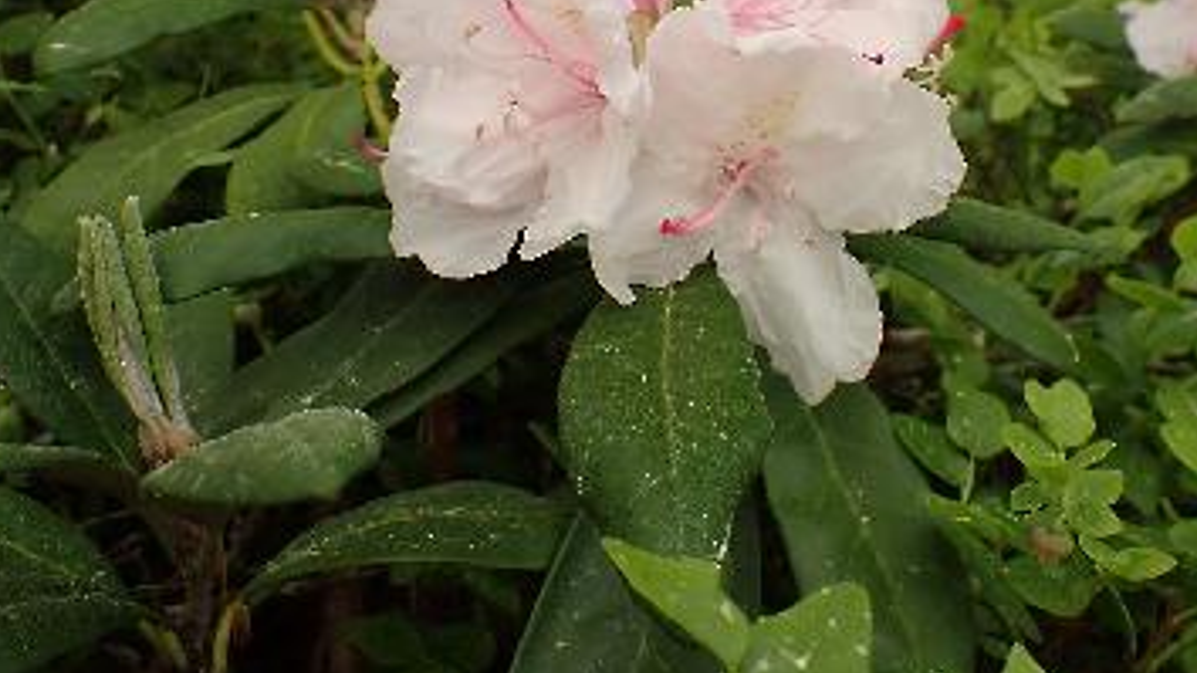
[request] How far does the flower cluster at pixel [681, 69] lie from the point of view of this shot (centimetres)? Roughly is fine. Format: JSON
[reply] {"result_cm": 58}
